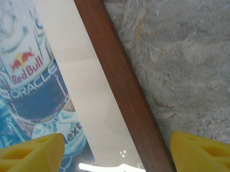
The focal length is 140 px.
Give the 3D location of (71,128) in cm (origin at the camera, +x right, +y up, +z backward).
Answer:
(-4.7, -4.6, -15.2)

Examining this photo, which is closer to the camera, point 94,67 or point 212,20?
point 212,20

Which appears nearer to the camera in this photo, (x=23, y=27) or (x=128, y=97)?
(x=128, y=97)

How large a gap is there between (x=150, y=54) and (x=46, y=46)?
4.35 inches

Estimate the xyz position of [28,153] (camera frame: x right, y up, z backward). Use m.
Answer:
(-0.043, -0.034, -0.069)

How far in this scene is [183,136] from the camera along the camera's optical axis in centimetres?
8.0

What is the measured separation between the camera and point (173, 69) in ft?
0.373

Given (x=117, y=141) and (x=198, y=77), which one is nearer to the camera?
(x=198, y=77)

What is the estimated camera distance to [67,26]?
14.0 centimetres

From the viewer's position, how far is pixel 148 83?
0.399 ft

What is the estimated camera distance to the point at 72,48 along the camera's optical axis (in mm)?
141

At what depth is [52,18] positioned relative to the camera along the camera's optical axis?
0.480 feet

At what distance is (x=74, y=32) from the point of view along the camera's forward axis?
5.46 inches

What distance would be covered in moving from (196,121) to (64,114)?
0.417 feet

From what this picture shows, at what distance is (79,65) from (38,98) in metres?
0.067

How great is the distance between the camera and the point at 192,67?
109 millimetres

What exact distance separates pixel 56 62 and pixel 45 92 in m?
0.038
